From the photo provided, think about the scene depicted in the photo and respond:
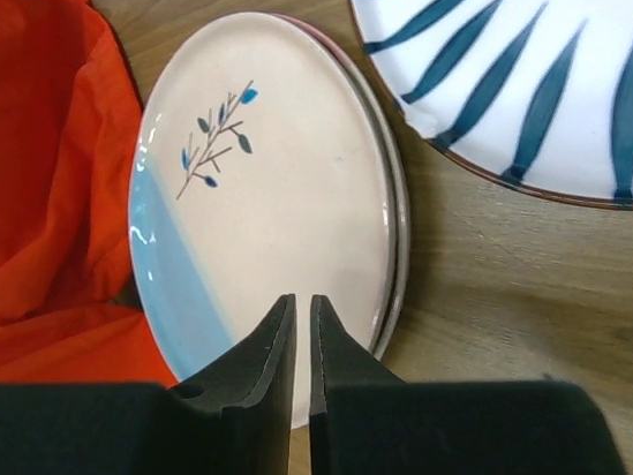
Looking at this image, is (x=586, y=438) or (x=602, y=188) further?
(x=602, y=188)

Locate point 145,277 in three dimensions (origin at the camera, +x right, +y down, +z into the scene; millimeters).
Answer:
(-114, 27, 302)

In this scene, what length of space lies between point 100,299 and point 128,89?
15.4 cm

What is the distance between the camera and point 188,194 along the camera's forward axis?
26.8 centimetres

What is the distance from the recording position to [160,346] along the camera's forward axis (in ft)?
0.94

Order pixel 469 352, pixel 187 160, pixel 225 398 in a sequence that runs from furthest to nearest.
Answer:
pixel 187 160 > pixel 469 352 > pixel 225 398

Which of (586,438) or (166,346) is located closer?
(586,438)

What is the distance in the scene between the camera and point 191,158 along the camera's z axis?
26.3 centimetres

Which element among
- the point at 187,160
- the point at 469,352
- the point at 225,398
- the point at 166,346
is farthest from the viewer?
the point at 166,346

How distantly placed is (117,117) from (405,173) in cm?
23.6

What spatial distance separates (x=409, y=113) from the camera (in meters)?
0.16

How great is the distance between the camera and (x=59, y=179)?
33.3cm

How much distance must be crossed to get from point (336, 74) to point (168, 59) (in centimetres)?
17.0

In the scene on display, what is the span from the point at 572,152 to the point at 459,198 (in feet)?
0.14

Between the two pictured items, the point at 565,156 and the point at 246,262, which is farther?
the point at 246,262

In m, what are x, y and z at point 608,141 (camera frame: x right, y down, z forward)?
(0.083, -0.027, 0.127)

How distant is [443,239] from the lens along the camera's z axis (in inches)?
6.90

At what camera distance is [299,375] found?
0.696ft

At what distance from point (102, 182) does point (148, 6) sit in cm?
12.8

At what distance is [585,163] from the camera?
0.13 meters

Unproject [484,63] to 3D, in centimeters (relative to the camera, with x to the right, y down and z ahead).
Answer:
(5.6, -5.8, 15.0)

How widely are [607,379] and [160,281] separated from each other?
248mm

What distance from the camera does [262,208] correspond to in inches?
8.93
